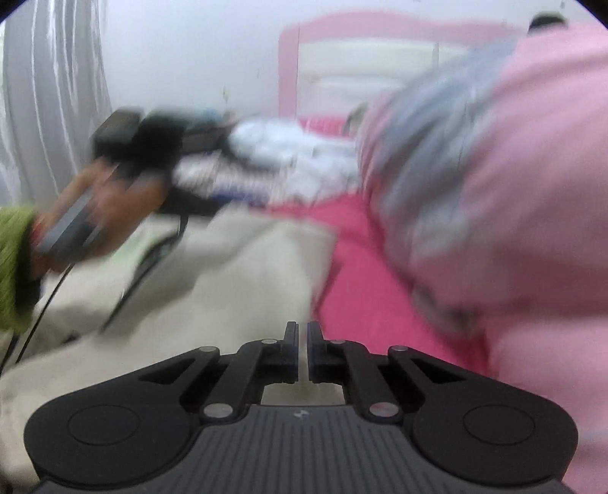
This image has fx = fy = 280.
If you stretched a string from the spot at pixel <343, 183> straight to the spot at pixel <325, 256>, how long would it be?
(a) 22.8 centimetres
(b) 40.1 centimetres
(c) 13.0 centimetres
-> (a) 22.8 centimetres
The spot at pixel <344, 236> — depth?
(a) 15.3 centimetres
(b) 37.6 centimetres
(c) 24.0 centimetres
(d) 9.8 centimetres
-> (b) 37.6 centimetres
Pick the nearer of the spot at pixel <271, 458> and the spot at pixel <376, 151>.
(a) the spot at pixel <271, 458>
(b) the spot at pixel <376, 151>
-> (a) the spot at pixel <271, 458>
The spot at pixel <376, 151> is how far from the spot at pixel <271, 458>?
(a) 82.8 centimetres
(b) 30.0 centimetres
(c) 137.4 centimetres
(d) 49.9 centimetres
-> (b) 30.0 centimetres
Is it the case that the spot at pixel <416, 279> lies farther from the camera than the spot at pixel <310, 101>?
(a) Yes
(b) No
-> (b) No
